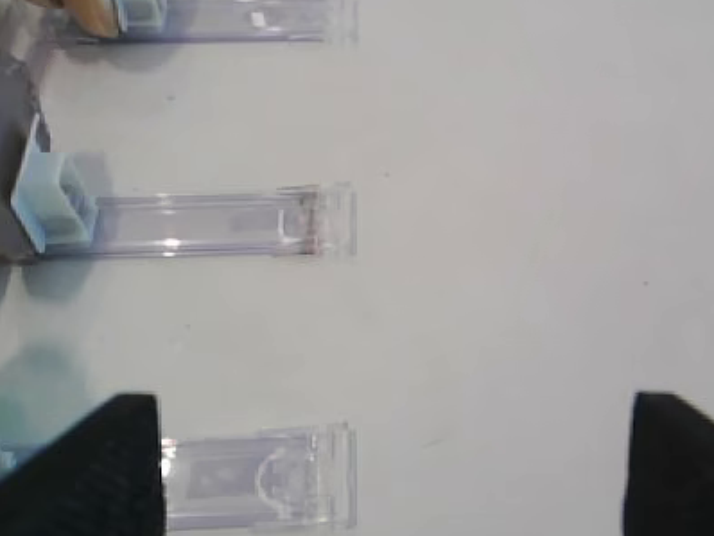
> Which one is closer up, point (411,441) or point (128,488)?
point (128,488)
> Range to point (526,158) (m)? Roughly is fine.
0.41 m
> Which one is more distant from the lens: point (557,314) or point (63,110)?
point (63,110)
